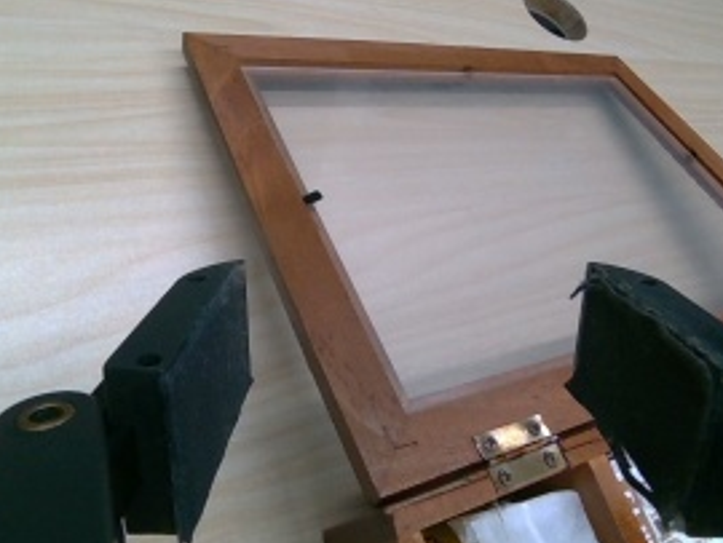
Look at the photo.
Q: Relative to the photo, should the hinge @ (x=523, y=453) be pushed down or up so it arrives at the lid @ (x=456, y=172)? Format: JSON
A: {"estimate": "up"}
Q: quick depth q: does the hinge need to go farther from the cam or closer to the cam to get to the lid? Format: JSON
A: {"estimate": "farther"}
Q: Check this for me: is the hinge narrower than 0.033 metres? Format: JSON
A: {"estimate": true}
